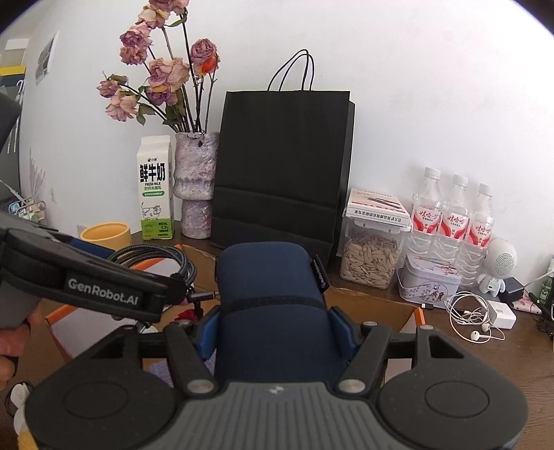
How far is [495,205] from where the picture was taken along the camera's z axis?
1.266 feet

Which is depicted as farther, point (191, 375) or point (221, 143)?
point (221, 143)

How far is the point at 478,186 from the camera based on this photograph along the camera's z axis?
15.38 inches

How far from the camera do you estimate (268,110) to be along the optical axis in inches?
16.44

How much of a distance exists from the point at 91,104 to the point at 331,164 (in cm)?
104.0

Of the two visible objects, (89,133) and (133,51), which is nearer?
(133,51)

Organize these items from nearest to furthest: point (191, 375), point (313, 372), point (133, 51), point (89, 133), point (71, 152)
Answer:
point (191, 375) < point (313, 372) < point (133, 51) < point (89, 133) < point (71, 152)

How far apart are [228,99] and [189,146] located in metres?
0.12

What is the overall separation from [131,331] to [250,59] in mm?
624

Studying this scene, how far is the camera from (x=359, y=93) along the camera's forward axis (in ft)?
1.42

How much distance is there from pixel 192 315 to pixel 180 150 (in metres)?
0.37

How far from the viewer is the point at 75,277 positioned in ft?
0.27

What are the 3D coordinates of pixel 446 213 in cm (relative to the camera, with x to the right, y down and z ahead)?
(31.7, -6.9, 40.5)

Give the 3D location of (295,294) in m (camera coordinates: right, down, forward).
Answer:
(0.009, 0.022, 0.128)

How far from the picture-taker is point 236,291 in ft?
0.43

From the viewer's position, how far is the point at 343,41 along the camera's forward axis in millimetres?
398

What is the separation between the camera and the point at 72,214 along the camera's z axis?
1.02 metres

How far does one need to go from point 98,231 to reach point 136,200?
1.392ft

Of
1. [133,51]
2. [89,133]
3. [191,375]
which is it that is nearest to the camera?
[191,375]

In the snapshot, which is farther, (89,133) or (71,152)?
(71,152)

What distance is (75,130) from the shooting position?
824 mm

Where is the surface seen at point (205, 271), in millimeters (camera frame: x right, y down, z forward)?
(-101, 30, 352)

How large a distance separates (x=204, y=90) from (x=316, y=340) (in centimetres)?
64.3
